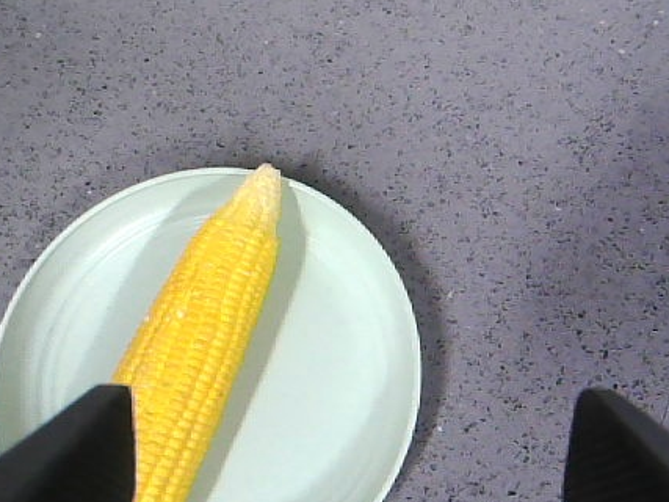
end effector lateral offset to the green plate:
Left: 0.021 meters.
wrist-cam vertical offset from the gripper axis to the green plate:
Down: 0.137 meters.
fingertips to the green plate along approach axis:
0.188 meters.
